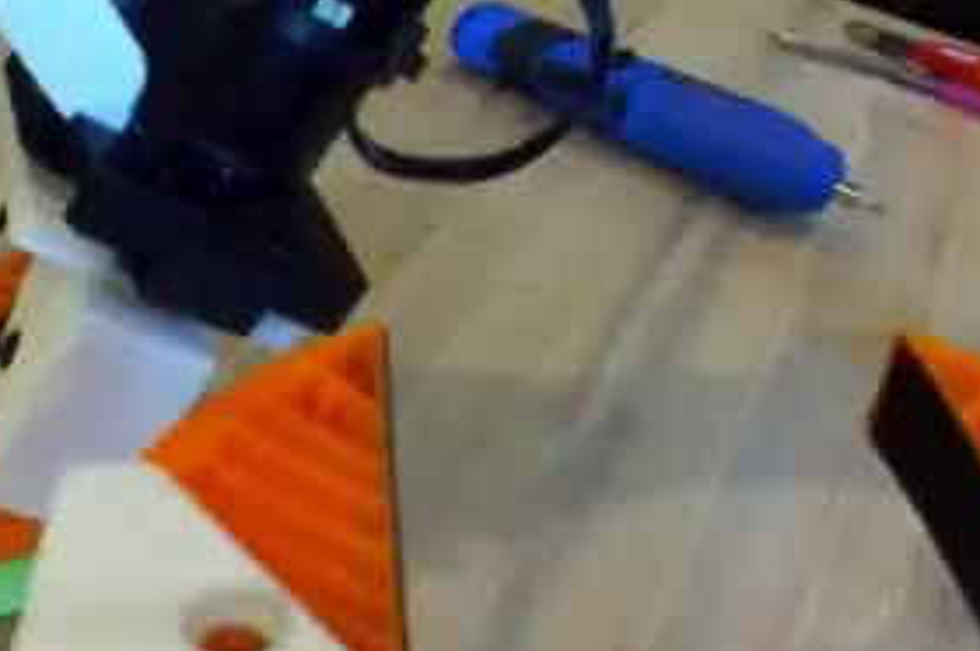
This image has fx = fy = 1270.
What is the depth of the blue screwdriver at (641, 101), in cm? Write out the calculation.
Actual size ≈ 22.4 cm
Opposite edges: (464, 15), (864, 209)
Size in the image = √((864 - 464)² + (209 - 15)²) = 445 px
Distance from the camera = focal length × actual size / size in the image = 1270 × 22.4 / 445 = 63.9 cm
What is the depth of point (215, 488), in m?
0.133
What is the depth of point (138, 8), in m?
0.259
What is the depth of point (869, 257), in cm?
59.9
